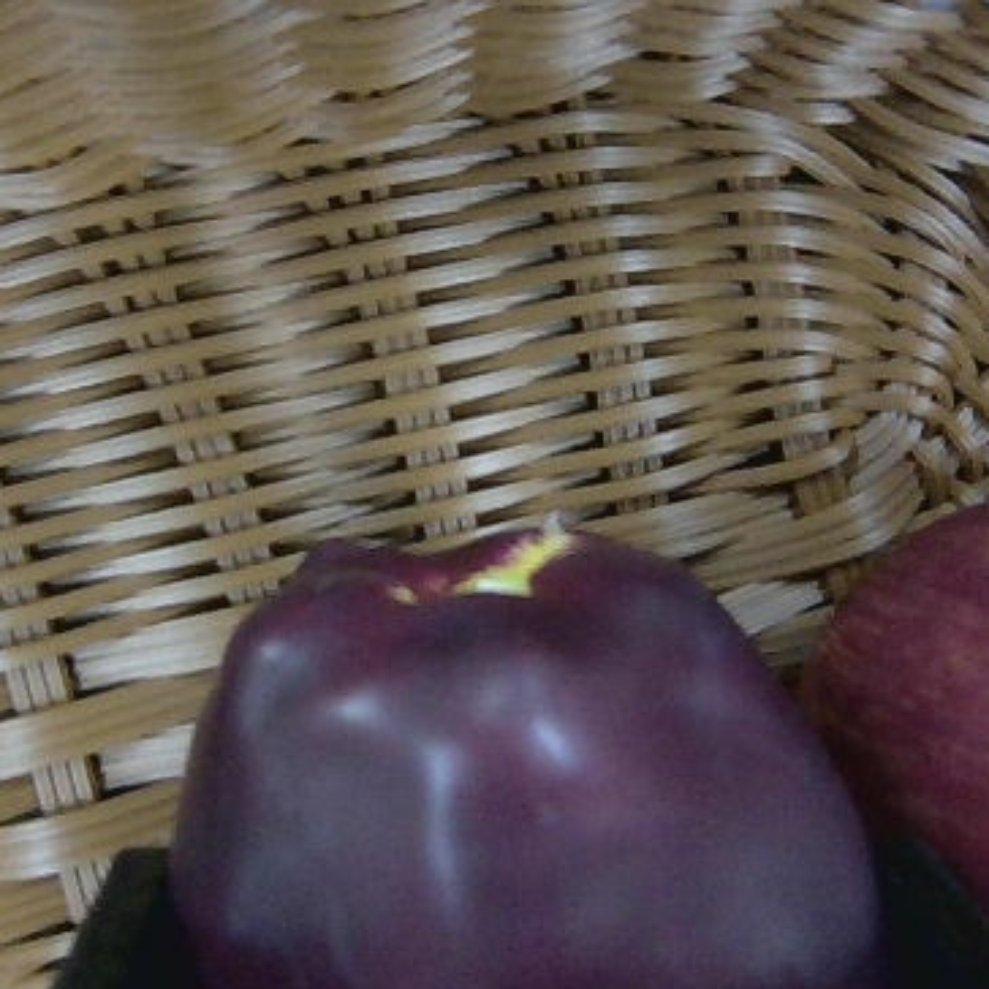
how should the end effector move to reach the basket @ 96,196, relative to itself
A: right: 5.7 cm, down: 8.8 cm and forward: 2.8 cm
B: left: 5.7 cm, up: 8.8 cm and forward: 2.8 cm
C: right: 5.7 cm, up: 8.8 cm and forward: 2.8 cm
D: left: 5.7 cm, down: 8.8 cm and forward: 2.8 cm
B

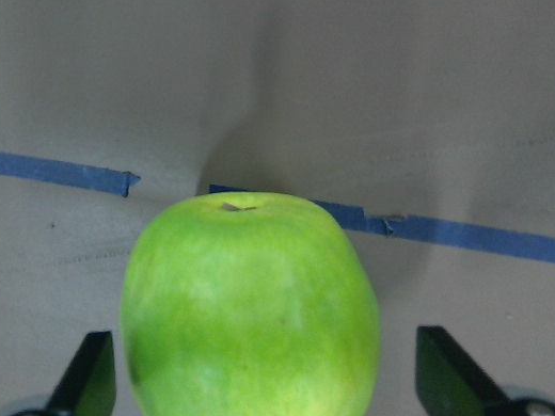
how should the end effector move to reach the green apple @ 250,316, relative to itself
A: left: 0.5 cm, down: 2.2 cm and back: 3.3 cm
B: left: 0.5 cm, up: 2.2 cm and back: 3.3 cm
B

